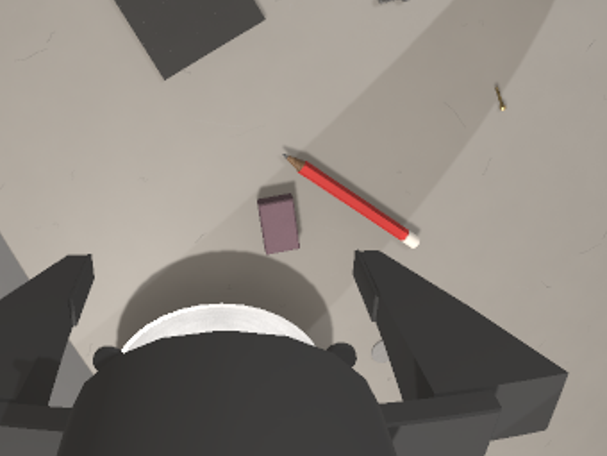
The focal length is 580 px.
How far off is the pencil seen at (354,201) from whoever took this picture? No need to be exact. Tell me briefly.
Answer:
43 centimetres or so.
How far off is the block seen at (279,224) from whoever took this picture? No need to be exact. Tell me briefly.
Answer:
42 centimetres or so.
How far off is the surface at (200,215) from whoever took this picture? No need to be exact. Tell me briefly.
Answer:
42 centimetres or so.
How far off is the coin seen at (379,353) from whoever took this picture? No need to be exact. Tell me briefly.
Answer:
50 centimetres or so.
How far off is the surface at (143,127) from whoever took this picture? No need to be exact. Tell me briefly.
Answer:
39 centimetres or so.
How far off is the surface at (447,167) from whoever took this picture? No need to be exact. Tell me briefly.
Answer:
45 centimetres or so.
